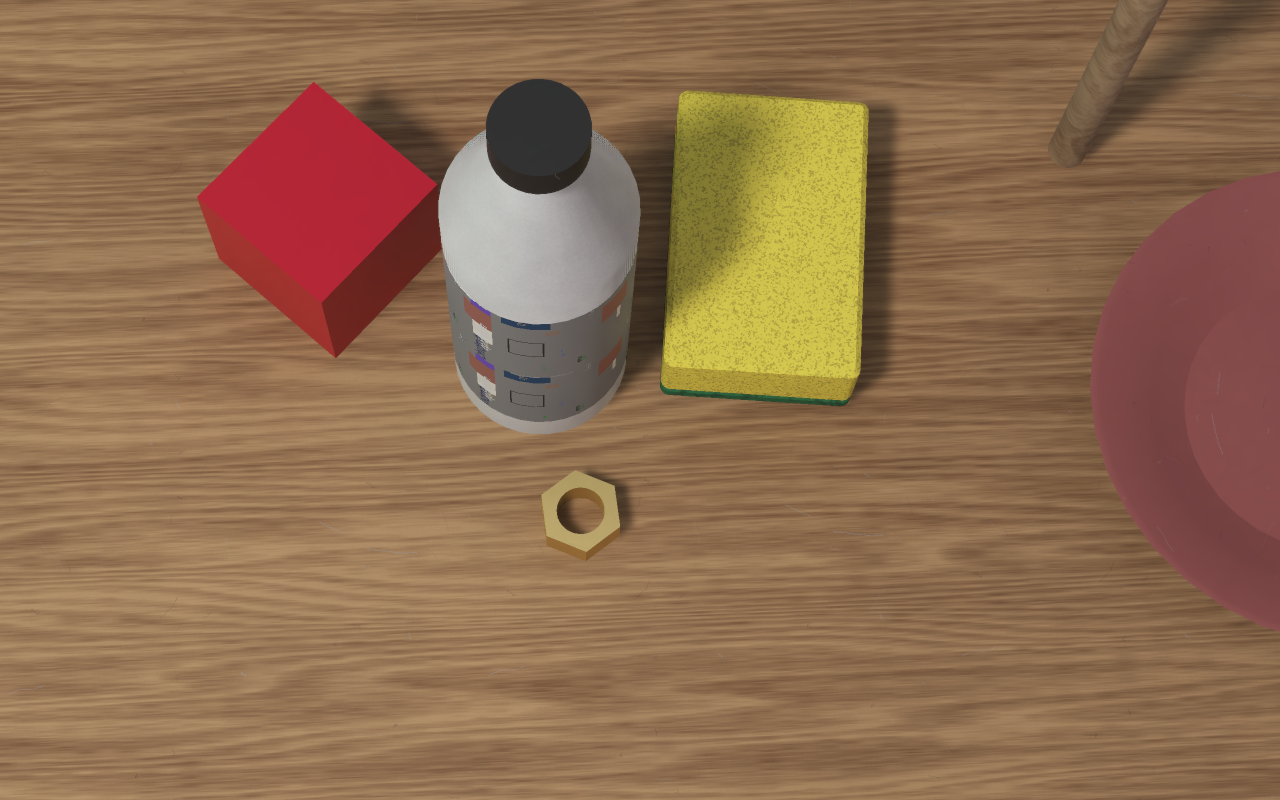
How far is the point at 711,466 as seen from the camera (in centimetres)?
84.6

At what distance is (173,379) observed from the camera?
848 mm

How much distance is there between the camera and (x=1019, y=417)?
2.807 ft

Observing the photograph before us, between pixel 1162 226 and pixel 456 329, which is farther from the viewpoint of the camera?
pixel 1162 226

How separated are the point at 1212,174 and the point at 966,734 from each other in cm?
23.3

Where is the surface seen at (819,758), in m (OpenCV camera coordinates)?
(0.061, 0.123, 0.815)

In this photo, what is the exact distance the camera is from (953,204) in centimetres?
88.0

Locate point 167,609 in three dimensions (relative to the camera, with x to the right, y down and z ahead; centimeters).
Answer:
(-16.3, 7.2, 82.3)

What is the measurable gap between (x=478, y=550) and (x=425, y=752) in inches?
2.87

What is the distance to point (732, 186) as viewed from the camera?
84.2cm

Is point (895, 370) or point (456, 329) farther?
point (895, 370)

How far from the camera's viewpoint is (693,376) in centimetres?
83.1

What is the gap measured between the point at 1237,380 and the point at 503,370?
10.64 inches

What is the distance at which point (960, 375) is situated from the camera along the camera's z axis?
0.860 m

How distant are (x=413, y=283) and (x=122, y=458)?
121 mm

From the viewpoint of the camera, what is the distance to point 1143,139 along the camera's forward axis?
35.08 inches
